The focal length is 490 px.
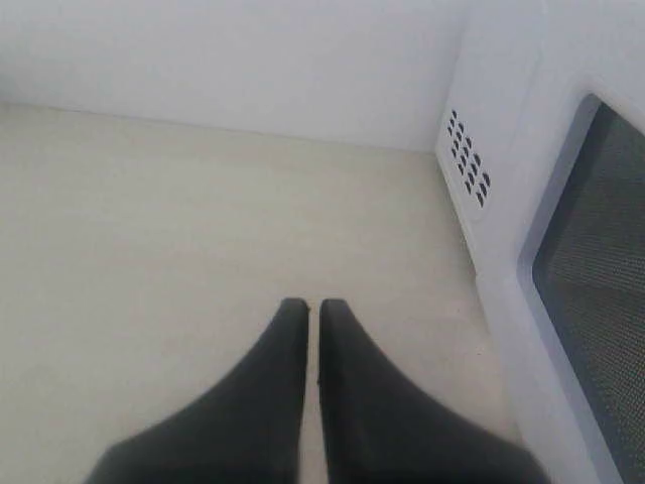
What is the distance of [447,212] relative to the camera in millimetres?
557

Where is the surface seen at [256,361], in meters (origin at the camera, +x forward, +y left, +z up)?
(0.084, 0.011, -0.024)

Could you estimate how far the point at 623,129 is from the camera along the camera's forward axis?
260mm

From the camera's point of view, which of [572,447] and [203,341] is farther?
[203,341]

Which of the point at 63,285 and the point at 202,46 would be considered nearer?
the point at 63,285

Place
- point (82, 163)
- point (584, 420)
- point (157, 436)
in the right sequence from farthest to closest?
1. point (82, 163)
2. point (584, 420)
3. point (157, 436)

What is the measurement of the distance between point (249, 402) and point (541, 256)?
0.314 meters

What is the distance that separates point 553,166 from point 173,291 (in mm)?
298

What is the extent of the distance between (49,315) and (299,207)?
0.841 feet

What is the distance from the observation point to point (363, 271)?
0.453 metres

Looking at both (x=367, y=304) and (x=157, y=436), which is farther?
(x=367, y=304)

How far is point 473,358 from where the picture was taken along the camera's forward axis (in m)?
0.376

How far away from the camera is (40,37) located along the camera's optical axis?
2.062 ft

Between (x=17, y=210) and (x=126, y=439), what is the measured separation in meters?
0.292

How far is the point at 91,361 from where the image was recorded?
34.2cm

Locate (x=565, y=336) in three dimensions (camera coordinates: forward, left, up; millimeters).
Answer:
(300, -147, -70)

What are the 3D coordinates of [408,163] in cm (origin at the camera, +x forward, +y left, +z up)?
(65.3, -11.6, 7.3)

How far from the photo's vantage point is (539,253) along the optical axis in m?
0.342

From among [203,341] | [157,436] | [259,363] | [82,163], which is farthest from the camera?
[82,163]

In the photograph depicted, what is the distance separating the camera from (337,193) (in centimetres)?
57.1

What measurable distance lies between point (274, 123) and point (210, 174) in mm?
134

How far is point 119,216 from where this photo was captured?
1.608ft

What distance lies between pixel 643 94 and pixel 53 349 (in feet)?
1.254
